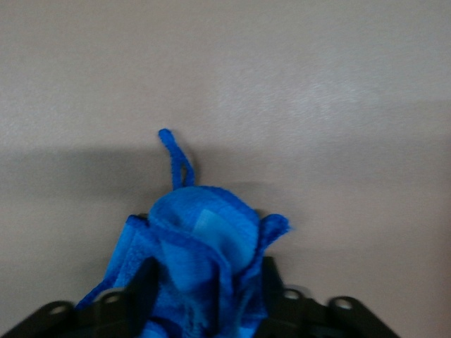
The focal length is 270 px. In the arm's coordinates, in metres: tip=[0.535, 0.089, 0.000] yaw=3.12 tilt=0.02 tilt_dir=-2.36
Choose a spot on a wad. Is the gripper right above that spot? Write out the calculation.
Wad: at (201, 236)
Going straight down, the gripper lands at: (209, 269)
Offset right in the picture ≈ -0.003 m
Offset up in the picture ≈ 0.031 m
Picture right, in the arm's axes = (cos(yaw), sin(yaw)) = (cos(3.12), sin(3.12)) = (-1.000, 0.022)
Picture up, in the arm's axes = (-sin(yaw), cos(yaw)) = (-0.022, -1.000)
Move = offset right * picture right + offset up * picture up = -0.003 * (-1.000, 0.022) + 0.031 * (-0.022, -1.000) = (0.002, -0.031) m
Target = tip + move = (0.535, 0.089) + (0.002, -0.031) = (0.537, 0.058) m
Length of the move = sqrt(0.002^2 + (-0.031)^2) = 0.031 m
Lined up (within 0.02 m)? 0.031 >= 0.02, so no
